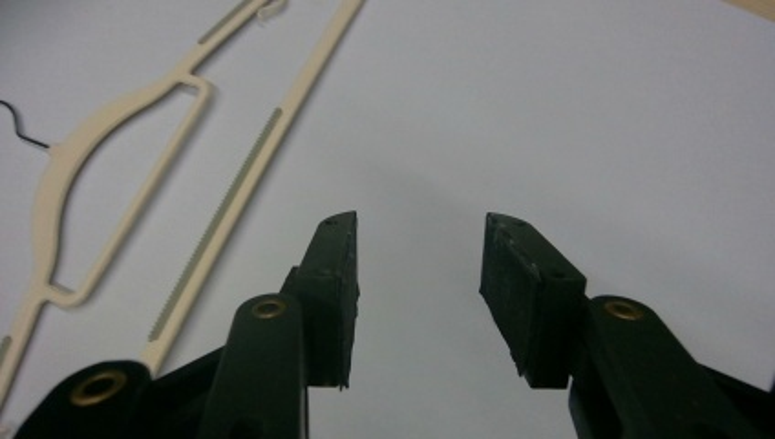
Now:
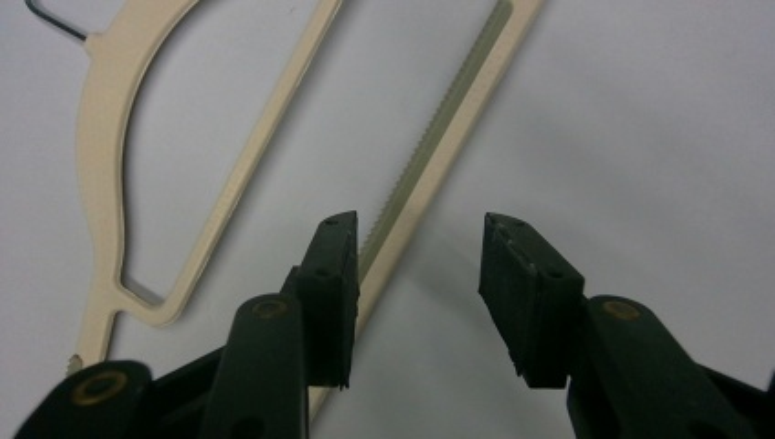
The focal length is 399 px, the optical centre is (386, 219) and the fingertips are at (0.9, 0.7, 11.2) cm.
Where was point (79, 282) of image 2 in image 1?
[17, 285]
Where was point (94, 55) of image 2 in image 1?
[52, 155]
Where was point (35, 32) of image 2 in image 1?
[18, 147]
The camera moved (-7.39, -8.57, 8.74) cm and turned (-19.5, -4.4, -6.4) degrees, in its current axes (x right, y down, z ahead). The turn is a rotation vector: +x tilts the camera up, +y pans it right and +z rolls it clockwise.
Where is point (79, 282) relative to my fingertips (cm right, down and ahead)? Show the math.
In image 1: (17, 285)
Lens distortion: small
Corrected for the turn = (17, 285) rotated by (19.5, 4.4, 6.4) degrees = (67, 110)
Parallax in y = 110 − 282 = -172 px
Pixels from centre = 110 − 219 = -109 px
Depth = (focal length × move down − pixels from centre × move ahead) / parallax = (399 × (-8.57) − (-109) × 8.74) / (-172) = (-3419.43 − (-952.66)) / (-172) = -2466.77 / (-172) = 14.3 cm
Right of the camera = (x − centre x) × depth / focal length = (79 − 386) × 14.3 / 399 = -11.0 cm
Down from the camera = (y − centre y) × depth / focal length = (282 − 219) × 14.3 / 399 = 2.3 cm
From the fingertips = (right, down, depth) − fingertips = (-11.0, 2.3, 14.3) − (0.9, 0.7, 11.2) = (-11.9, 1.6, 3.1) cm
Between the fingers? no
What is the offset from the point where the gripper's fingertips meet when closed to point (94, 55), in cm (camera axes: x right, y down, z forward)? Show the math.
In image 1: (52, 155)
Lens distortion: small
Corrected for the turn = (52, 155) rotated by (19.5, 4.4, 6.4) degrees = (78, -30)
Parallax in y = -30 − 55 = -85 px
Pixels from centre = -30 − 219 = -249 px
Depth = (focal length × move down − pixels from centre × move ahead) / parallax = (399 × (-8.57) − (-249) × 8.74) / (-85) = (-3419.43 − (-2176.26)) / (-85) = -1243.17 / (-85) = 14.6 cm
Right of the camera = (x − centre x) × depth / focal length = (94 − 386) × 14.6 / 399 = -10.7 cm
Down from the camera = (y − centre y) × depth / focal length = (55 − 219) × 14.6 / 399 = -6.0 cm
From the fingertips = (right, down, depth) − fingertips = (-10.7, -6.0, 14.6) − (0.9, 0.7, 11.2) = (-11.6, -6.7, 3.4) cm
Between the fingers? no
